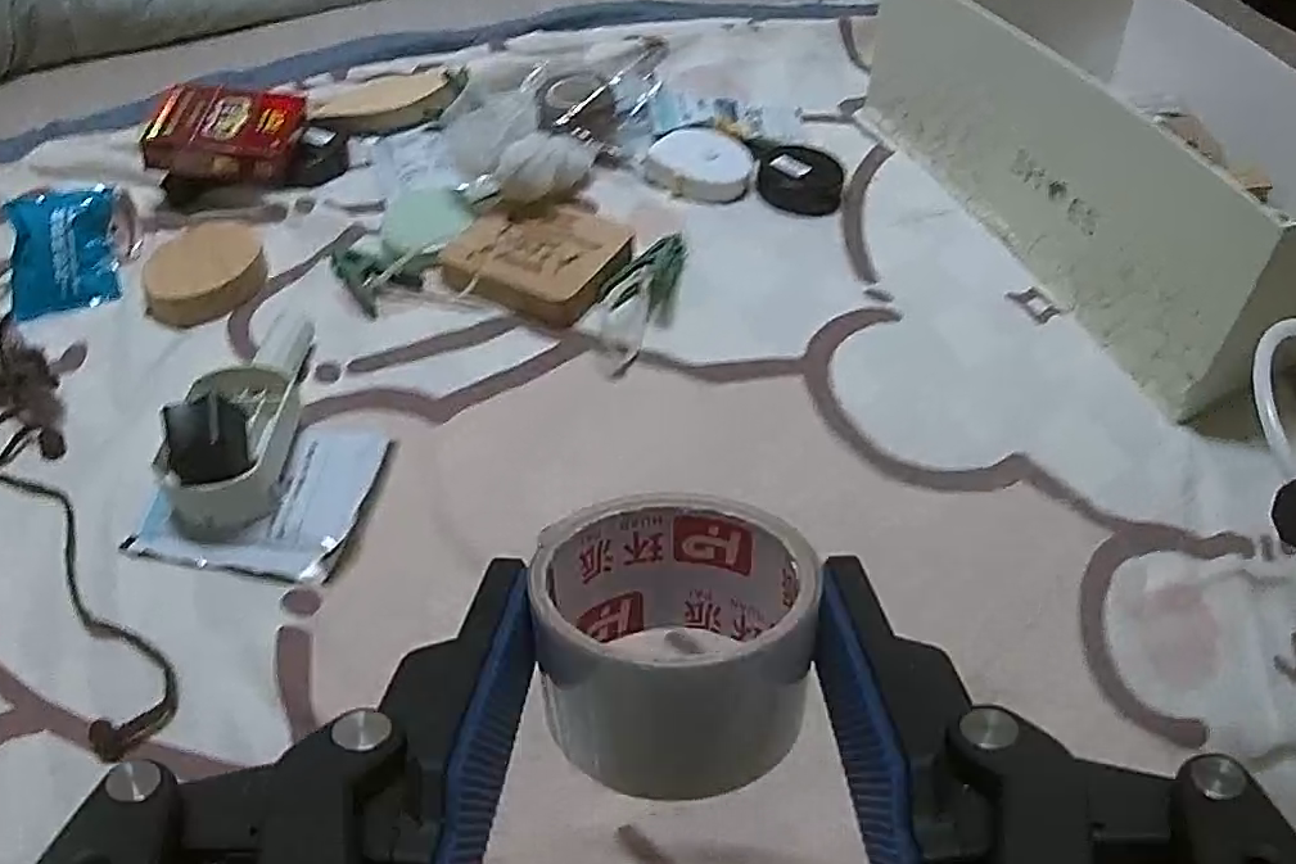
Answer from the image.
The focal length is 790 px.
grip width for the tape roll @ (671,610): 1.5 inches
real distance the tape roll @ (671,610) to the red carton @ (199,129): 15.2 inches
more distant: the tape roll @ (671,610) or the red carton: The red carton
